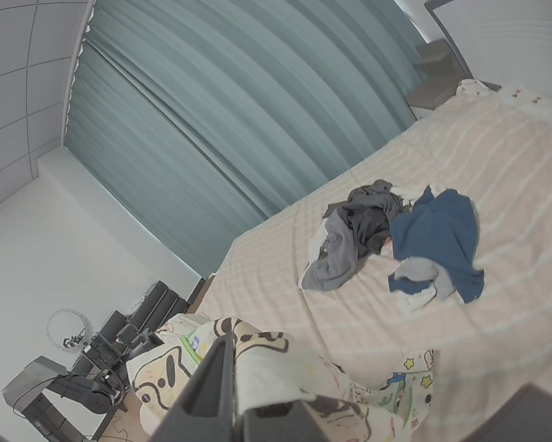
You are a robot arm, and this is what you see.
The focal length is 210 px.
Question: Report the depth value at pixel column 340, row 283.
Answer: 660 mm

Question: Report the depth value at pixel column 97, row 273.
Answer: 2056 mm

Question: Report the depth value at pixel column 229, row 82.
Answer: 1305 mm

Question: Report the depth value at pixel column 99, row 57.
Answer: 1219 mm

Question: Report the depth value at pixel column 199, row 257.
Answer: 2590 mm

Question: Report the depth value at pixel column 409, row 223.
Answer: 535 mm

